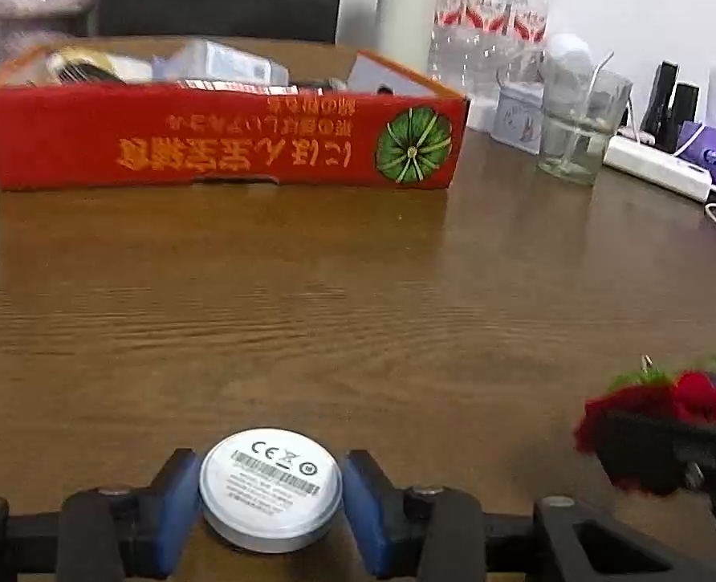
Along the viewing direction, how far away is the white disc at column 271, row 489 (cm)? Leave out the unit. -> 15.3
From the camera, how far is the red box at column 223, row 149 (cm)? Leave out the unit. -> 37.6
distance camera the surface at column 698, row 88
[cm] Leave out the unit. -> 80.3
At what distance from the camera does the surface at column 311, row 461 appear (cm)? Leave out the unit. -> 16.1
Could you check if the surface at column 603, row 11 is closer to the camera than 42 centimetres? Yes or no? -> No.
Between the surface at column 681, row 579 and the surface at column 453, row 102, which is at greater depth? -> surface at column 453, row 102
